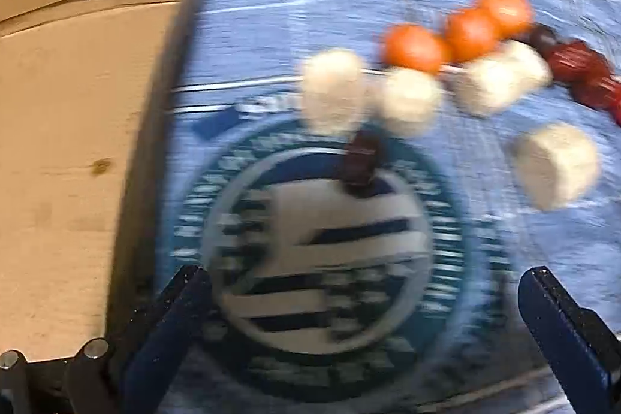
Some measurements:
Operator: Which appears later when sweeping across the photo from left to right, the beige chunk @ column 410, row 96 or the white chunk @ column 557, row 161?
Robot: the white chunk
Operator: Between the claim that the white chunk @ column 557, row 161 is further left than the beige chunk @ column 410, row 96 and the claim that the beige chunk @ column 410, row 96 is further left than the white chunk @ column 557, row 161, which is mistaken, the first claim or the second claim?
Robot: the first claim
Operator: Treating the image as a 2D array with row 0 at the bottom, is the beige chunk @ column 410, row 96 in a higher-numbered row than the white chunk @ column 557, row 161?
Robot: yes
